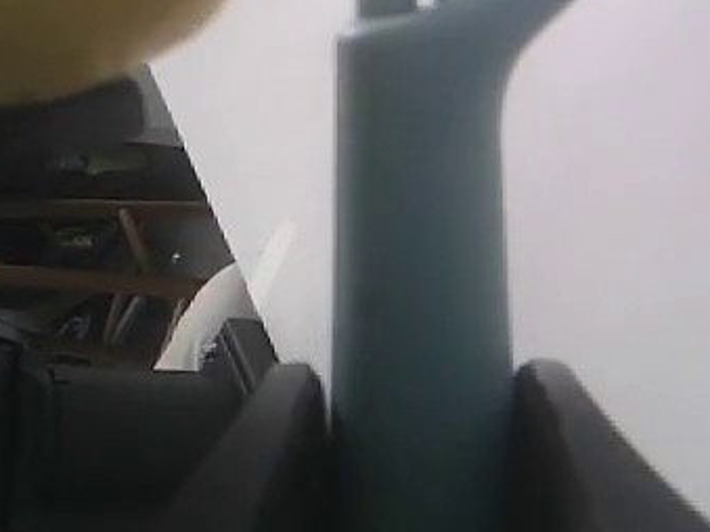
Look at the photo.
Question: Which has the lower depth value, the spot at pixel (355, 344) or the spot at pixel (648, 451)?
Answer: spot at pixel (355, 344)

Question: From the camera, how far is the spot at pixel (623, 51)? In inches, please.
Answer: 12.6

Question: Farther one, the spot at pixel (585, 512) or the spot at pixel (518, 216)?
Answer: spot at pixel (518, 216)

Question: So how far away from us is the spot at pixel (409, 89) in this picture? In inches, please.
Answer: 4.1

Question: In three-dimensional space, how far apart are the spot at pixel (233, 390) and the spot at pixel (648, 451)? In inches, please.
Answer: 9.0

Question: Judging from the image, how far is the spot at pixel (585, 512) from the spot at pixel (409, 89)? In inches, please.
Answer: 1.8

